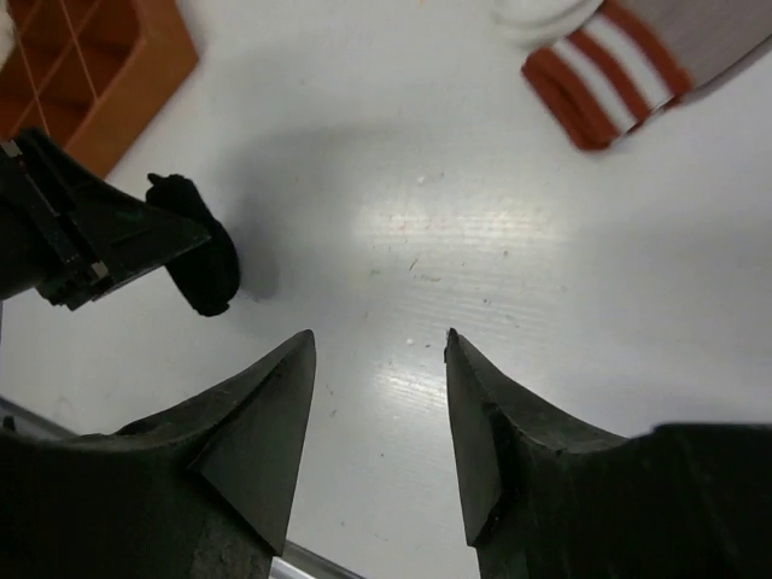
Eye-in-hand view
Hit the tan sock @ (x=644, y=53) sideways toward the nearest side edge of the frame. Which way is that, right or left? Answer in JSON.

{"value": "right"}

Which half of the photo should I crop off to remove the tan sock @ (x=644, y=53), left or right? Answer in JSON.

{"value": "right"}

